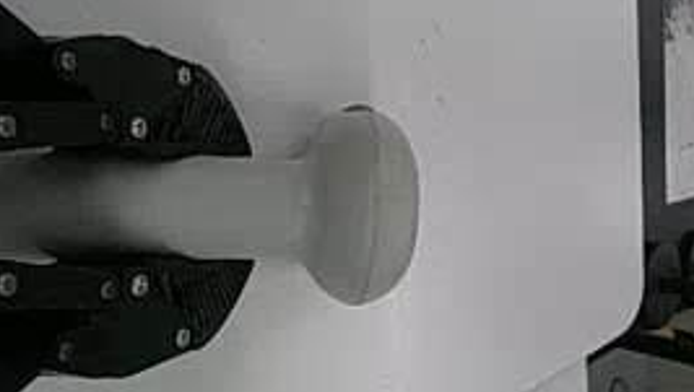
1. Depth of the spot at <674, 48> from the viewer?
200.7 centimetres.
2. Which has the lower depth value, the spot at <669, 341> or the spot at <492, 172>?
The spot at <492, 172>.
3. please estimate depth for the spot at <677, 151>
205.4 centimetres.
4. If I'm looking through this camera, how far away is the spot at <404, 45>?
27.1 centimetres.
